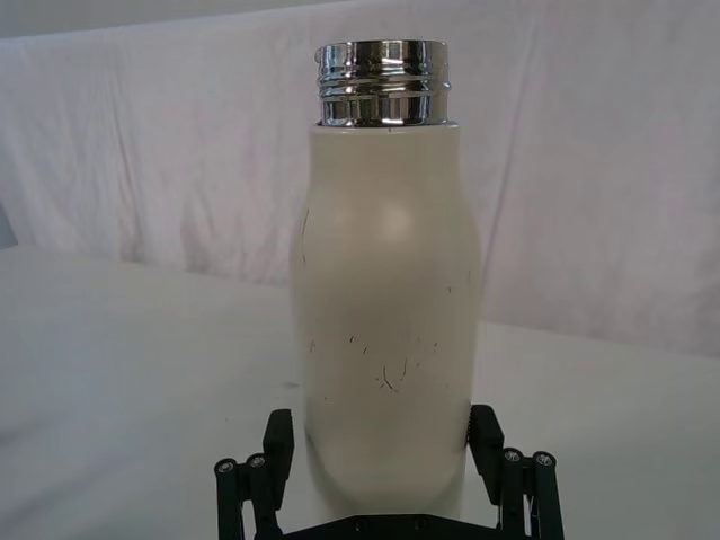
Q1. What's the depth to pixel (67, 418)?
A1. around 32.3 centimeters

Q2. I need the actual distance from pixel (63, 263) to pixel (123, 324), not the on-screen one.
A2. around 27.2 centimeters

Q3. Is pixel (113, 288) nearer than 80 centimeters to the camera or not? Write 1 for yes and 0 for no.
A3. 1

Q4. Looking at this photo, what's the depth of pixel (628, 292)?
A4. around 43.6 centimeters

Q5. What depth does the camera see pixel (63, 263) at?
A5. around 65.0 centimeters

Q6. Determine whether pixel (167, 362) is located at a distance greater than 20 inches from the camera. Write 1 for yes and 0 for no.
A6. 0

